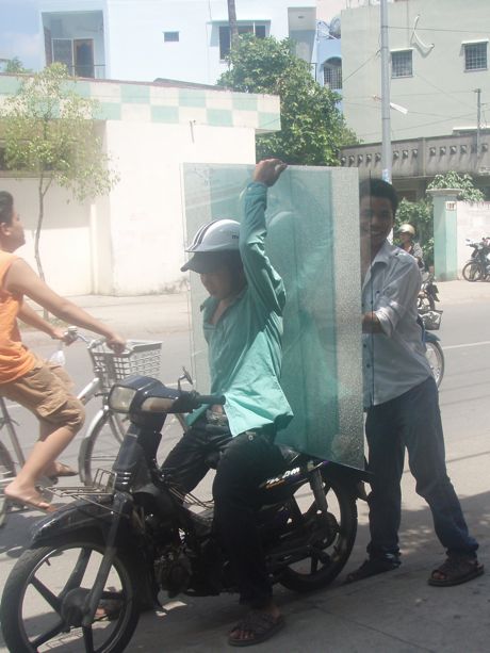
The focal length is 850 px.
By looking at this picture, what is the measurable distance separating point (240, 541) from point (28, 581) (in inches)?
32.8

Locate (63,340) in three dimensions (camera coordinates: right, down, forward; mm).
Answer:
(-1078, 82, 5055)

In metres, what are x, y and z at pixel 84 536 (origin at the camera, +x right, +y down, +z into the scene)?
(-0.59, 0.77, 3.13)

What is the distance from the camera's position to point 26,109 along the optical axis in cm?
1562

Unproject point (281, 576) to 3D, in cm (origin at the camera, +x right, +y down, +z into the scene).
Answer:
(17, 113, 383)

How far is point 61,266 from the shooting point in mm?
19703

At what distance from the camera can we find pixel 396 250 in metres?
3.96

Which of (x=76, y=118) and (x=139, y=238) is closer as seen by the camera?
(x=76, y=118)

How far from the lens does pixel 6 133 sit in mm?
15164

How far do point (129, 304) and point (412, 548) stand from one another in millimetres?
14224

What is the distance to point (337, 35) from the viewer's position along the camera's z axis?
135ft

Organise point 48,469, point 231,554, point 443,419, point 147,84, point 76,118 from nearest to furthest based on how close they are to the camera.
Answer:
1. point 231,554
2. point 48,469
3. point 443,419
4. point 76,118
5. point 147,84

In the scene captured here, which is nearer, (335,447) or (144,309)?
(335,447)

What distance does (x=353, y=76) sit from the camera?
3816 cm

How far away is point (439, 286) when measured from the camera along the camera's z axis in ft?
74.7

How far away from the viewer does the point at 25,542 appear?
15.7ft

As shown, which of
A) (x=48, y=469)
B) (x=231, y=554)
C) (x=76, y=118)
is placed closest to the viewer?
(x=231, y=554)

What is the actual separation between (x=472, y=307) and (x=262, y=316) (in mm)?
15557

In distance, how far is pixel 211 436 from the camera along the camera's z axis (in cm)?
359

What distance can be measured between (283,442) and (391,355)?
0.64 m

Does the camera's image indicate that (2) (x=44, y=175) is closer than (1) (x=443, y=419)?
No

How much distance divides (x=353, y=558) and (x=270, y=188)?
2.02 meters

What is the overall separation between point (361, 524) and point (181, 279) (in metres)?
15.3
